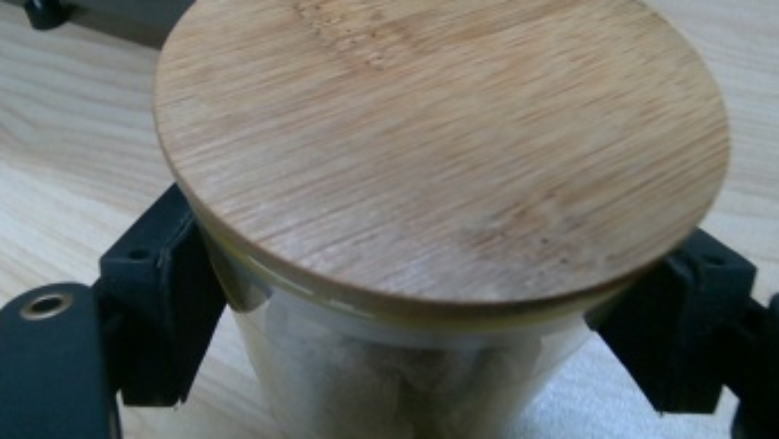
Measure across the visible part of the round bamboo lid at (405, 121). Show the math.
Real size ≈ 7.1 cm
Endpoints: (157, 111), (727, 136)
Size in the image = √((727 − 157)² + (136 − 111)²) = 571 px
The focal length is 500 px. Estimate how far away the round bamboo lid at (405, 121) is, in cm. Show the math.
Distance from the camera = focal length × real size / size in the image = 500 × 7.1 / 571 = 6.2 cm
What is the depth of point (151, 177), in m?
0.17
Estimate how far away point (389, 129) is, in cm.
6.0
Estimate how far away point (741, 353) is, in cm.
6.6
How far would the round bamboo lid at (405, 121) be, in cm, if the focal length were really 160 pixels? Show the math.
Distance from the camera = focal length × real size / size in the image = 160 × 7.1 / 571 = 2.0 cm
